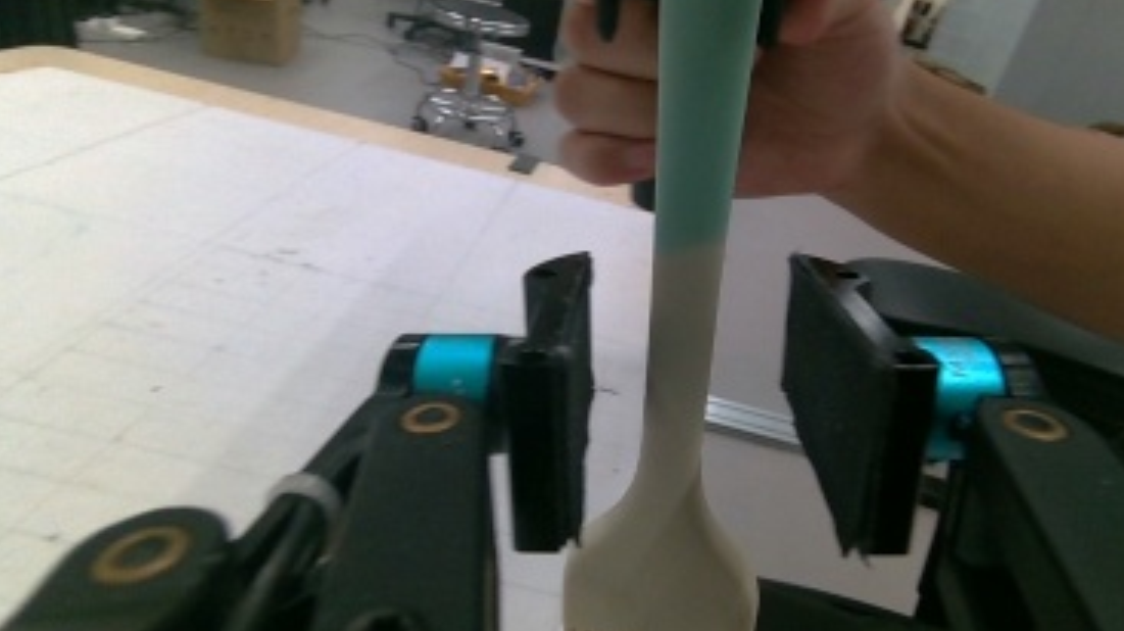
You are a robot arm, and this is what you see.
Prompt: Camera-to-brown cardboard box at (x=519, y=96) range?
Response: 278.8cm

